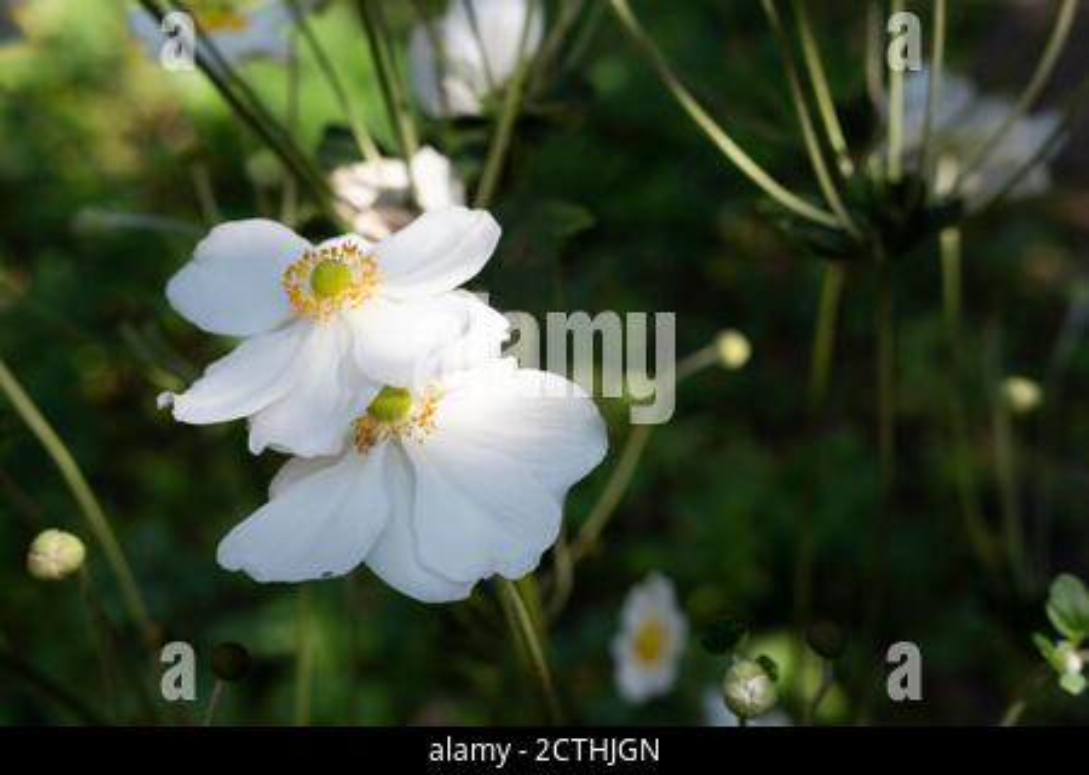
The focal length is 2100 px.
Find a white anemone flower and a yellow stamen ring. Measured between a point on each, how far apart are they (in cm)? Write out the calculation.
White anemone flower: pixel (431, 485), depth ~ 36.7 cm
Yellow stamen ring: pixel (330, 279), depth ~ 37.5 cm
Offset across the image ~ 4.1 cm
Depth offset = 37.5 - 36.7 = 0.8 cm
Distance = sqrt(offset across the image**2 + depth offset**2) = sqrt(4.1**2 + 0.8**2) = 4.2 cm
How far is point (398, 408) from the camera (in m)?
0.372
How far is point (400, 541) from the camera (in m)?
0.362
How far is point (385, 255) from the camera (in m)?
0.380
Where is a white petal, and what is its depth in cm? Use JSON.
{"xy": [313, 524], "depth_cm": 35.8}
